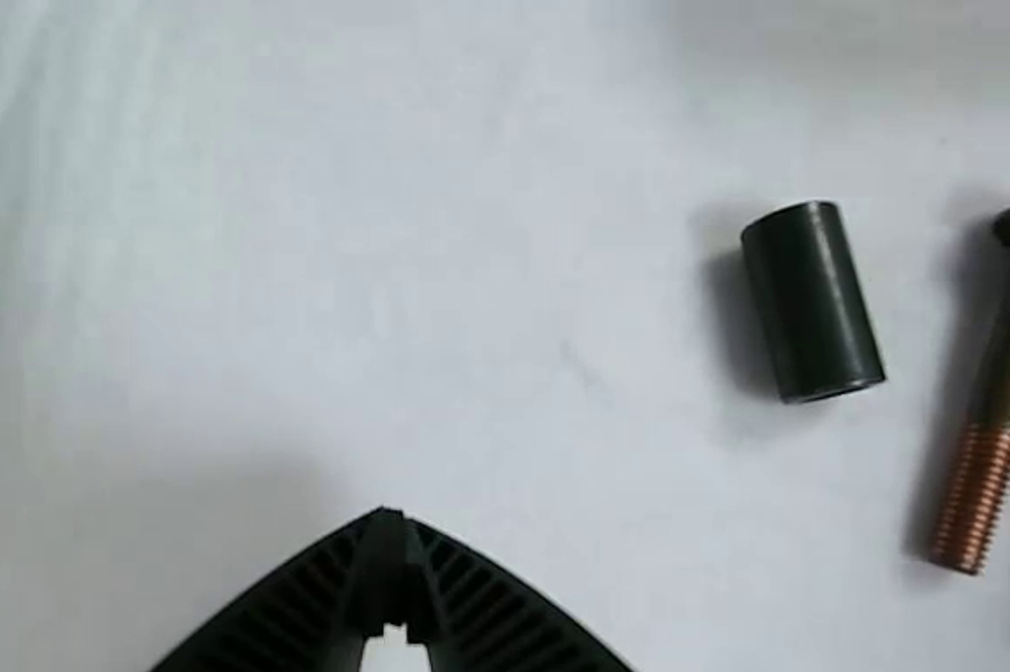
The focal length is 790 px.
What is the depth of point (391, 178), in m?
0.17
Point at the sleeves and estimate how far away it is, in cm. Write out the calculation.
Pixel: (815, 303)
Edge pixels: (783, 208), (835, 394)
Size in pixels = √((835 − 783)² + (394 − 208)²) = 193 px
Physical size ≈ 3.5 cm
Depth = focal length × physical size / size in pixels = 790 × 3.5 / 193 = 14.3 cm
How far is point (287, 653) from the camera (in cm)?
9.9
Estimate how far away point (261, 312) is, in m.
0.16
